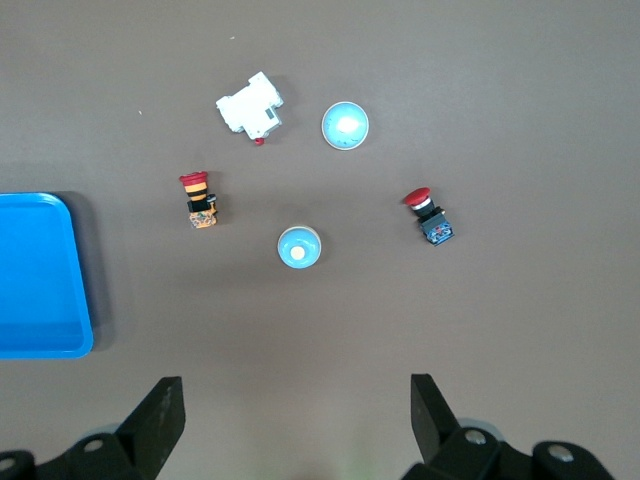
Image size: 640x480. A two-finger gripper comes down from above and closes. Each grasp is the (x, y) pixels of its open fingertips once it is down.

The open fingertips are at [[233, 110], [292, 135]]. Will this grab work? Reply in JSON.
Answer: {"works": false, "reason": "finger_hits_object"}

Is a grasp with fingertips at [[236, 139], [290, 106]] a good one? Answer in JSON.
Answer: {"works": true}

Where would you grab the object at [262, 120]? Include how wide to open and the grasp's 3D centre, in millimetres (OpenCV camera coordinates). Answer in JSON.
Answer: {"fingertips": [[248, 139], [272, 76]], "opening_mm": 90, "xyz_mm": [-85, -183, 530]}

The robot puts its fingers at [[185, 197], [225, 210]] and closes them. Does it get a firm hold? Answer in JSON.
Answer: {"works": true}

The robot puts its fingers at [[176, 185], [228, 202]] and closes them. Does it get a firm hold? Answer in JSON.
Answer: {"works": true}

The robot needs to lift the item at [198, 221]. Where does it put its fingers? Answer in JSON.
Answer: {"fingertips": [[185, 202], [222, 195]]}

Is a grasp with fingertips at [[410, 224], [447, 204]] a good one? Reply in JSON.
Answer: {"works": true}

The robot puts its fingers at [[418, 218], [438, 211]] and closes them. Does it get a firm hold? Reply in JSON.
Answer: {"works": false, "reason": "too_narrow"}

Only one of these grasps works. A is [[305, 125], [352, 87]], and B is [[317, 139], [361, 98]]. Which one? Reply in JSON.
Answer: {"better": "B", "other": "slips"}

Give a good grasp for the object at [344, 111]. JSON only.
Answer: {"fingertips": [[315, 120], [374, 132]]}

